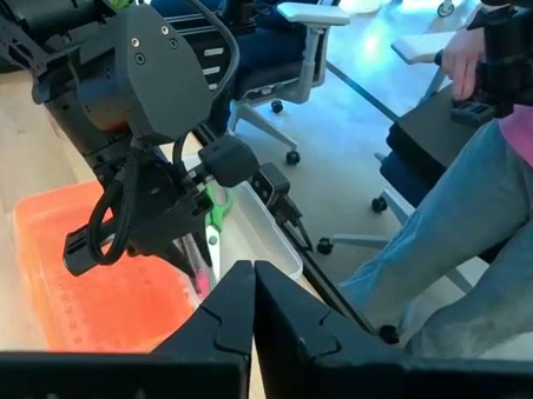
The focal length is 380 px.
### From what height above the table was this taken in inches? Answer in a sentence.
It's 15.2 inches up.

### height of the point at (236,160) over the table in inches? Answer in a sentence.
Its height is 6.7 inches.

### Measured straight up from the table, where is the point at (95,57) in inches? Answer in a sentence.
It's 10.2 inches up.

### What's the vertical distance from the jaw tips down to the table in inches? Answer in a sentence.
The tips are 11.5 inches up.

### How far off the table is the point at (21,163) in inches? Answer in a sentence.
Its height is 0.0 inches.

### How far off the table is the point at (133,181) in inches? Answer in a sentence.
Its height is 7.3 inches.

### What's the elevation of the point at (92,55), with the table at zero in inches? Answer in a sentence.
It's 10.2 inches up.

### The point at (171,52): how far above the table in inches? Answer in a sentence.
Its height is 10.5 inches.

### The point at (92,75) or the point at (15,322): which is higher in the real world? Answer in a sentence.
It's the point at (92,75).

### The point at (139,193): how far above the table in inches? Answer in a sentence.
It's 7.0 inches up.

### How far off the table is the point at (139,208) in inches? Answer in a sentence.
Its height is 6.9 inches.

